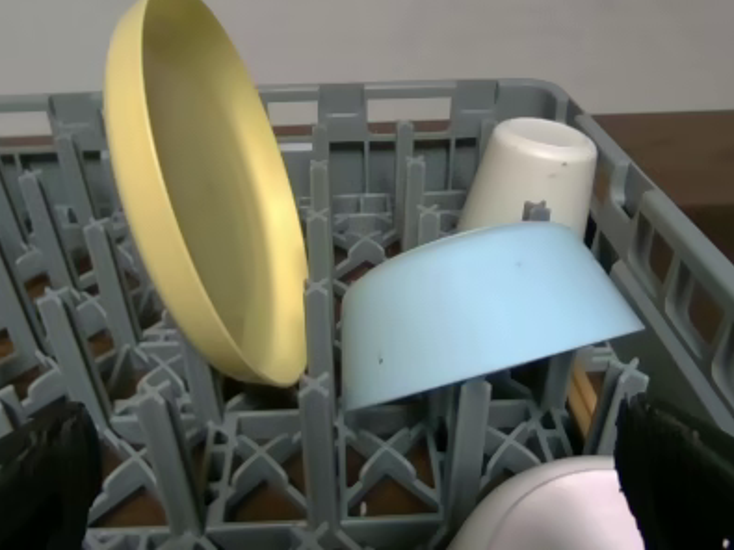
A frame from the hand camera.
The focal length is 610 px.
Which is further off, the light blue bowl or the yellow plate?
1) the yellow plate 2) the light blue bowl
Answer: 1)
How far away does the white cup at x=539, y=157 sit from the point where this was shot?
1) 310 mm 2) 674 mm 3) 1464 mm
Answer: 1)
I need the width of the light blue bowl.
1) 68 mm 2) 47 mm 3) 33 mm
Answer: 2)
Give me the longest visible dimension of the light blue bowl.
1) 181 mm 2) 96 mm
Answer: 2)
